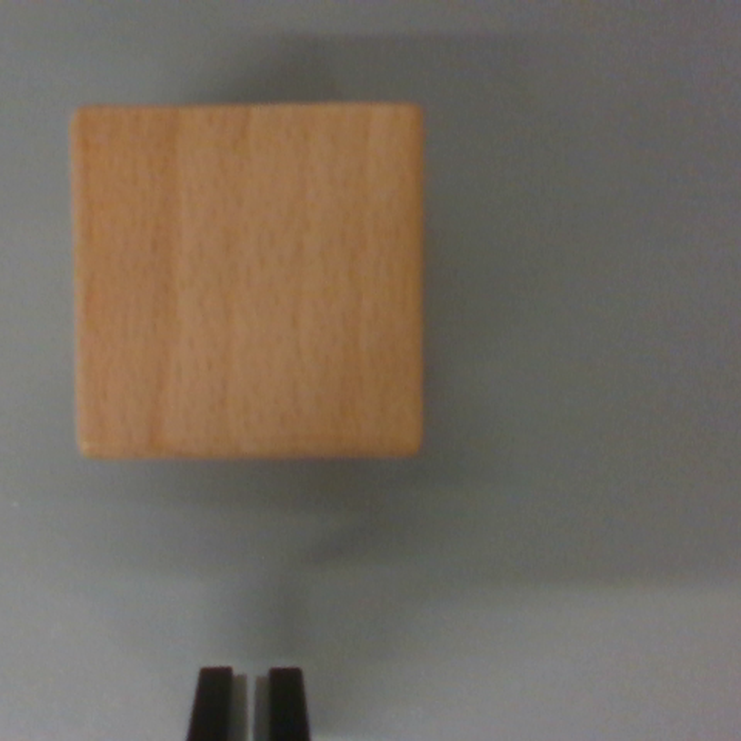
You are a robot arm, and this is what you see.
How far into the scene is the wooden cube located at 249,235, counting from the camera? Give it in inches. The wooden cube located at 249,235 sits about 4.6 inches away.
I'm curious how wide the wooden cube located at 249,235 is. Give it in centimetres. Around 4.3 centimetres across.
